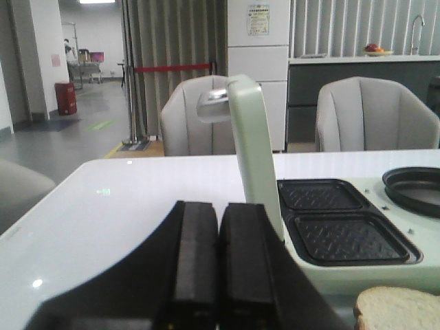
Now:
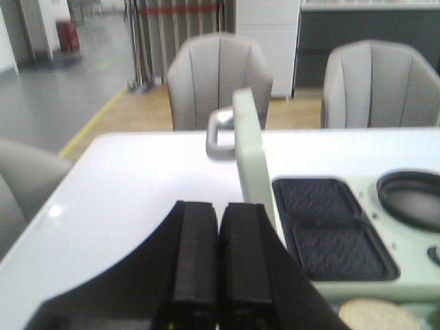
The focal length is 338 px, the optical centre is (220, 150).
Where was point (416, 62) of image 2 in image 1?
[405, 93]
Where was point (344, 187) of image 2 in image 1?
[348, 186]
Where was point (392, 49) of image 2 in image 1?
[380, 82]
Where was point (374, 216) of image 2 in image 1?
[384, 208]
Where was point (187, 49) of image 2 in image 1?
[180, 88]
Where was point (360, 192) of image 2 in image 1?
[366, 190]
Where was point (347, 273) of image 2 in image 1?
[362, 259]
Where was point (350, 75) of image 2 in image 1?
[341, 108]
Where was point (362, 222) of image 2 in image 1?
[372, 213]
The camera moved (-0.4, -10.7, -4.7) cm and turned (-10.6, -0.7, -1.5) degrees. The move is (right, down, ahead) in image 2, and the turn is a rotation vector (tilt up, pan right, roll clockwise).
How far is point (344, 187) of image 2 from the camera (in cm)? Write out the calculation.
In image 1: (348, 186)
Lens distortion: small
Without the rotation = (348, 186) rotated by (10.6, 0.7, 1.5) degrees = (352, 127)
Shift in y = 127 - 187 = -60 px
Pixels from centre = 127 - 150 = -23 px
Depth = (focal length * move down - pixels from centre * move ahead) / shift = (338 * (-10.7) - (-23) * (-4.7)) / (-60) = (-3616.6 - 108.1) / (-60) = -3724.7 / (-60) = 62.1 cm
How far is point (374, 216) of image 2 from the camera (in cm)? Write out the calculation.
In image 1: (384, 208)
Lens distortion: small
Without the rotation = (384, 208) rotated by (10.6, 0.7, 1.5) degrees = (386, 149)
Shift in y = 149 - 216 = -67 px
Pixels from centre = 149 - 150 = -1 px
Depth = (focal length * move down - pixels from centre * move ahead) / shift = (338 * (-10.7) - (-1) * (-4.7)) / (-67) = (-3616.6 - 4.7) / (-67) = -3621.3 / (-67) = 54.0 cm
